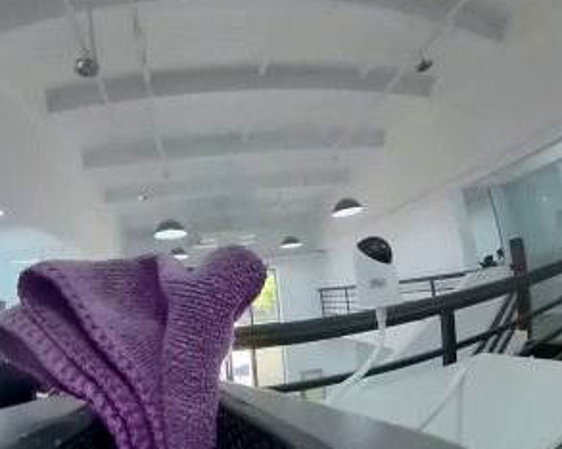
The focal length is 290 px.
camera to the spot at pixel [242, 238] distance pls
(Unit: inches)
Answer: Maybe 329.1 inches.
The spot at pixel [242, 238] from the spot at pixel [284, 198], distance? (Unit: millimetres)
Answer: About 1718 millimetres.
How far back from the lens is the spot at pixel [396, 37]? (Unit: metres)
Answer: The spot at pixel [396, 37] sits about 3.566 metres away.
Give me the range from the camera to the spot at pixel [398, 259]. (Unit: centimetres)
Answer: Approximately 666.9 centimetres.
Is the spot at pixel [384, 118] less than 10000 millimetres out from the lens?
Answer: yes
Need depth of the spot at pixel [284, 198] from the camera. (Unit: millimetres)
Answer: Roughly 7731 millimetres from the viewpoint.
